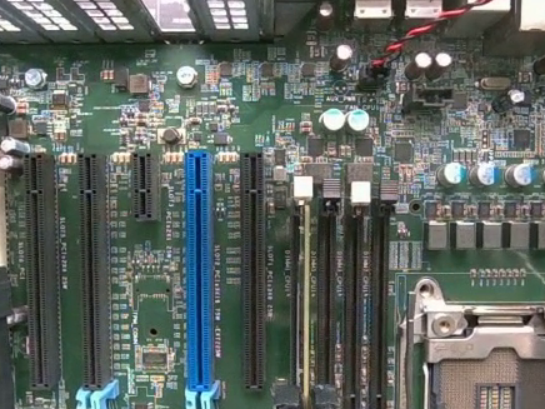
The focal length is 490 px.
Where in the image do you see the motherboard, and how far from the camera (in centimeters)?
(185, 110), 19.2 centimeters

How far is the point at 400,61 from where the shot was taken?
0.620ft

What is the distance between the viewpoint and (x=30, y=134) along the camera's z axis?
7.56 inches

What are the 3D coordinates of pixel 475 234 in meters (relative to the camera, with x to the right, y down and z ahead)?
(0.077, 0.011, 0.187)

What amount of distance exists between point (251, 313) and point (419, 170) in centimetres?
8.5

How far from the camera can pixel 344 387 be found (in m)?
0.188

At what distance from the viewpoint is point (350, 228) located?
0.188 meters

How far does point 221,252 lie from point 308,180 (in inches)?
1.77

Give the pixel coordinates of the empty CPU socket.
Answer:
(493, 390)

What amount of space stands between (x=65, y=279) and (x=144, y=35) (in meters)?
0.098

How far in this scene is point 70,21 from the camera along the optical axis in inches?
6.70

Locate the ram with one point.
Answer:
(306, 299)

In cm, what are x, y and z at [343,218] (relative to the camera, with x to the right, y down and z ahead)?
(2.7, 0.5, 18.8)

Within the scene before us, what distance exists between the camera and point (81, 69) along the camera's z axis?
0.629 ft

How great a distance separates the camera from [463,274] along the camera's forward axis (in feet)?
0.624

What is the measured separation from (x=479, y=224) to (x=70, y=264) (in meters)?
0.159

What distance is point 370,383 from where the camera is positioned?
0.189m
